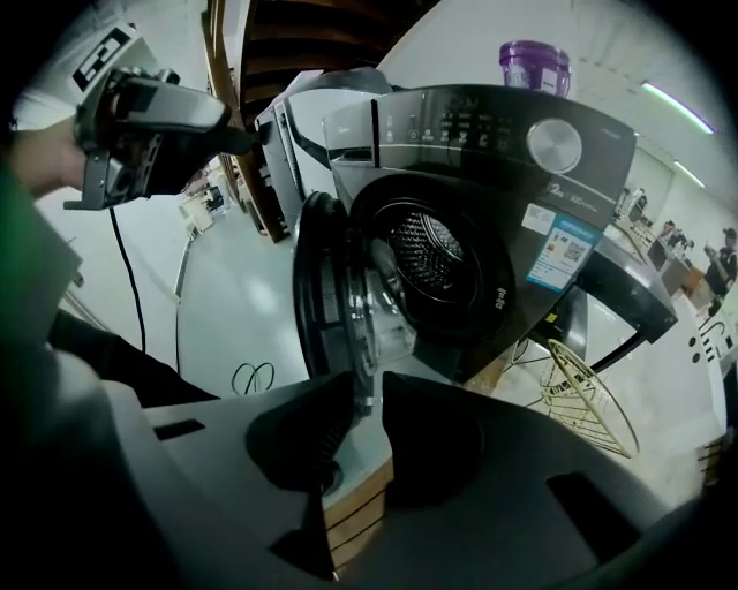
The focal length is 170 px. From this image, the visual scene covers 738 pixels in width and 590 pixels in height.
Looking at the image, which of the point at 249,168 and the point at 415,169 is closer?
the point at 415,169

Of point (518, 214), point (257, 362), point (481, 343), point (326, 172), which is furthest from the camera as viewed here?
point (257, 362)

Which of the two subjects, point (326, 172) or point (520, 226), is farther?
point (326, 172)

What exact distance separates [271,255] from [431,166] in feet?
5.38

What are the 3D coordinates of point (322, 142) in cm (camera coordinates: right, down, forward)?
(-18.4, -57.6, 54.0)

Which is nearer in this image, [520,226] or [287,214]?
[520,226]

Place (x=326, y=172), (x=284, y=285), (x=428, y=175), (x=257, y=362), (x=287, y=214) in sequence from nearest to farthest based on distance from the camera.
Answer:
(x=428, y=175) < (x=326, y=172) < (x=257, y=362) < (x=287, y=214) < (x=284, y=285)

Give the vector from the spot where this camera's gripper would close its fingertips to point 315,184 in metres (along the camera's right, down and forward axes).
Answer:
(-0.236, -0.527, 0.581)

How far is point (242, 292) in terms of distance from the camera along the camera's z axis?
1190mm

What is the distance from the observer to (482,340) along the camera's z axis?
38.9 cm

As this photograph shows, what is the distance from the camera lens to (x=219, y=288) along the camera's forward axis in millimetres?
1277

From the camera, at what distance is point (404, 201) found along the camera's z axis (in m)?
0.33

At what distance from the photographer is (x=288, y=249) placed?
4.986ft

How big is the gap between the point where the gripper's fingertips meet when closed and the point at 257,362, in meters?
0.95

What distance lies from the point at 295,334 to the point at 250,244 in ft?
4.95

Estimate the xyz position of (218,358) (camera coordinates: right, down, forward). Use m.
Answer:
(-0.904, 0.406, 0.808)

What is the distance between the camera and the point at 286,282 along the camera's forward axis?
119.1 cm

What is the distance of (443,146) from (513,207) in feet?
0.44

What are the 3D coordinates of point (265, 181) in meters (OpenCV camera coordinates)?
(-1.042, -1.100, 1.423)

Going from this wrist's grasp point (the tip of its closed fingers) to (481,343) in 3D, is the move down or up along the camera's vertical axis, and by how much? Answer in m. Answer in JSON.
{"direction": "down", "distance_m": 0.087}

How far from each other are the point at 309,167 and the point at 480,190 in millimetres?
716

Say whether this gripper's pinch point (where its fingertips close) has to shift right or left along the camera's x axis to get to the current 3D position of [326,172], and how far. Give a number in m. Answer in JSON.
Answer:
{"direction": "left", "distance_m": 0.168}

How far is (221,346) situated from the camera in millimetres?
867

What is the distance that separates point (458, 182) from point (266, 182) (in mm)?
1931

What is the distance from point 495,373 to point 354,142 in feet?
3.19

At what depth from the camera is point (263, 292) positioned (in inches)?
45.49

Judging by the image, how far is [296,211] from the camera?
886 mm
